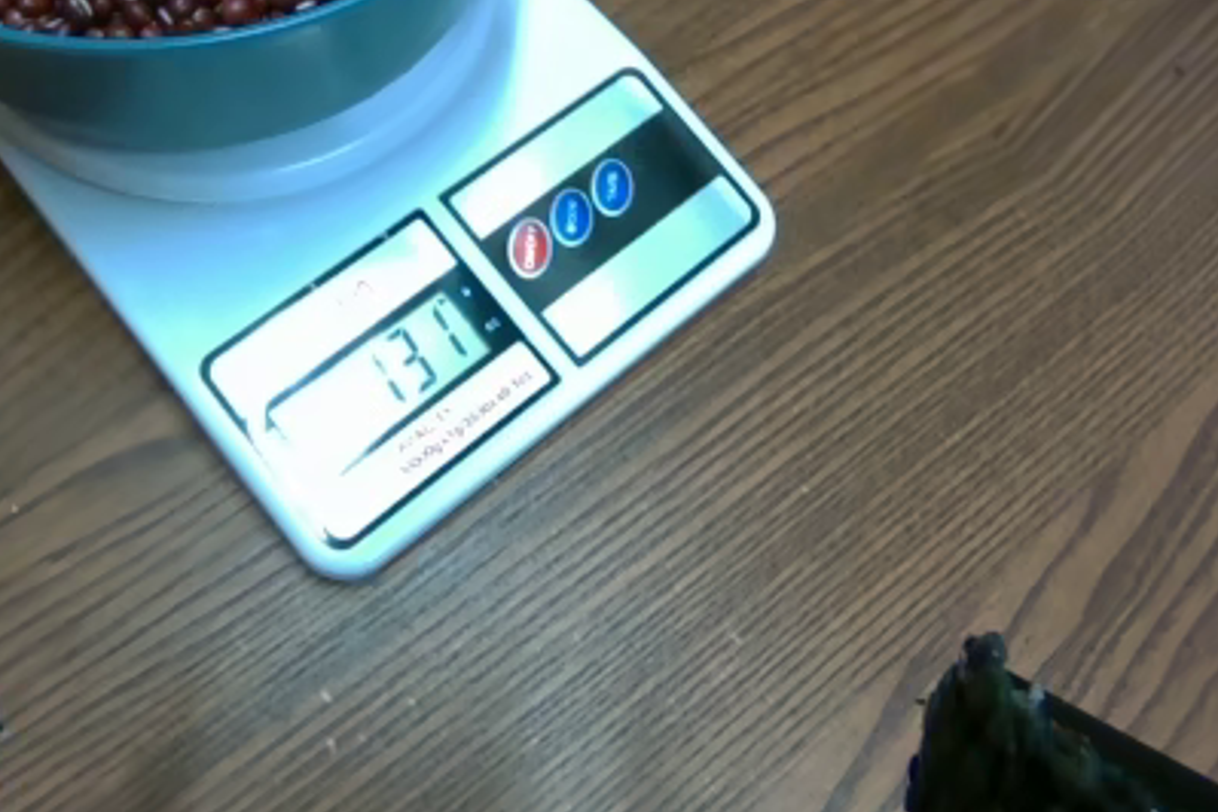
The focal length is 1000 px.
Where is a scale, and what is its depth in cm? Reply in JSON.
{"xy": [395, 276], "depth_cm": 24.3}
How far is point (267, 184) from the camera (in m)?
0.24
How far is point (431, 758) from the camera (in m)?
0.22
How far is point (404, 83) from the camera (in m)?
0.23
